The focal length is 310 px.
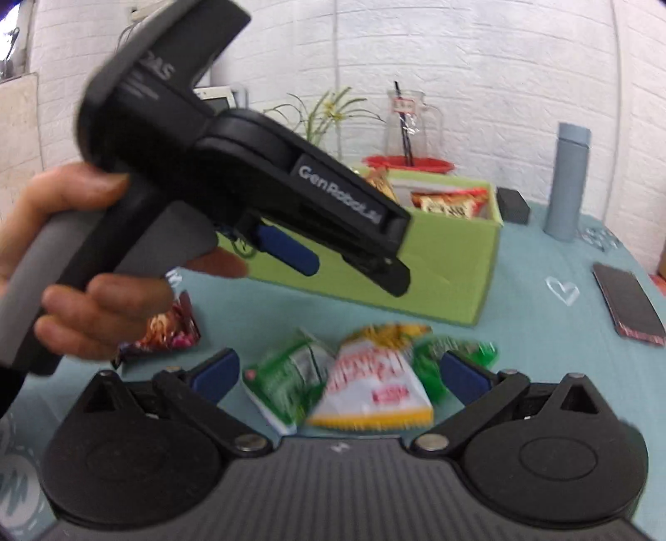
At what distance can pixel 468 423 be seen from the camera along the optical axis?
2.45 inches

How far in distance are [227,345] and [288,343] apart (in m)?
0.071

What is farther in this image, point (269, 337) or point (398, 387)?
point (269, 337)

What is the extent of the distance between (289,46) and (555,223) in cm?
74.5

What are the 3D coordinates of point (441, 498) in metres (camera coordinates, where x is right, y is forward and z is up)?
(0.017, 0.041, -0.037)

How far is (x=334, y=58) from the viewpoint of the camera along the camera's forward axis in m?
0.622

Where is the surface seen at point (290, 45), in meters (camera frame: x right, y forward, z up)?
(-0.137, 0.640, 0.605)

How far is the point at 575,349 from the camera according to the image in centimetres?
20.3

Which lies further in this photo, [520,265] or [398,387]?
[520,265]

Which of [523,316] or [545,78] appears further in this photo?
[545,78]

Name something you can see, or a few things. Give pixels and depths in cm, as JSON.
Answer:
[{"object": "dark red packet", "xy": [167, 333], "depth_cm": 20.8}]

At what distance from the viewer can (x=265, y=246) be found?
20.2 centimetres

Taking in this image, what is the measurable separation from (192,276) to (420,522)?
0.341 metres

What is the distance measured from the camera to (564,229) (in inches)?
15.73

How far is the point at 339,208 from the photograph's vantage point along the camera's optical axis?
0.105 meters

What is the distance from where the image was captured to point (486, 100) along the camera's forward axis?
537 mm

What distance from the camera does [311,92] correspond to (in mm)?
689

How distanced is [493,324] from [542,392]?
0.599ft
